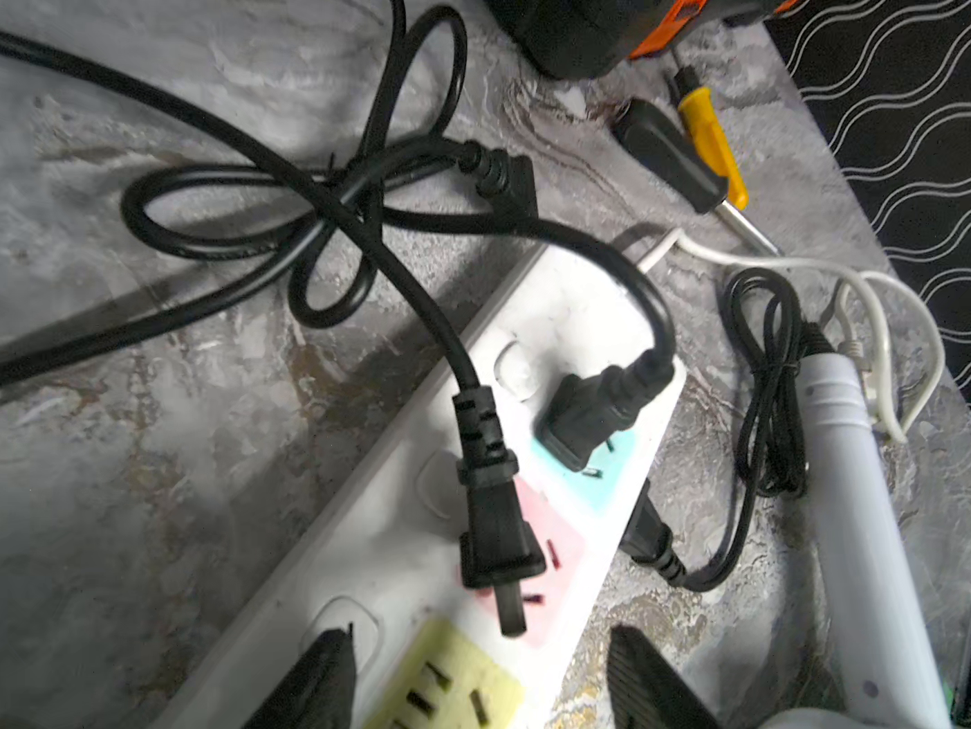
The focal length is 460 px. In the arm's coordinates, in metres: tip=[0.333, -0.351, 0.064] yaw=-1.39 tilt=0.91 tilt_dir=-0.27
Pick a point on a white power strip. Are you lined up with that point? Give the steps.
White power strip: pixel (455, 687)
Where the gripper would land if it went straight down: (441, 640)
Gap right in the picture ≈ 0.004 m
Gap up in the picture ≈ -0.010 m
Picture right, in the arm's axes = (cos(yaw), sin(yaw)) = (cos(-1.39), sin(-1.39)) = (0.180, -0.984)
Picture up, in the arm's axes = (-sin(yaw), cos(yaw)) = (0.984, 0.180)
Move = gap right × picture right + gap up × picture up = 0.004 × (0.180, -0.984) + (-0.010) × (0.984, 0.180) = (-0.009, -0.006) m
Goal = tip + move = (0.333, -0.351) + (-0.009, -0.006) = (0.324, -0.357) m
Length of the move = √((-0.009)² + (-0.006)²) = 0.011 m
Lined up (within 0.02 m)? 0.011 < 0.02, so yes
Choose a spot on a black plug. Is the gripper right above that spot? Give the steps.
Black plug: pixel (501, 549)
Where the gripper would land if it went straight down: (441, 640)
Gap right in the picture ≈ 0.005 m
Gap up in the picture ≈ 0.019 m
Picture right, in the arm's axes = (cos(yaw), sin(yaw)) = (cos(-1.39), sin(-1.39)) = (0.180, -0.984)
Picture up, in the arm's axes = (-sin(yaw), cos(yaw)) = (0.984, 0.180)
Move = gap right × picture right + gap up × picture up = 0.005 × (0.180, -0.984) + 0.019 × (0.984, 0.180) = (0.020, -0.002) m
Goal = tip + move = (0.333, -0.351) + (0.020, -0.002) = (0.353, -0.353) m
Length of the move = √(0.020² + (-0.002)²) = 0.02010 m
Lined up (within 0.02 m)? 0.02010 ≥ 0.02, so no
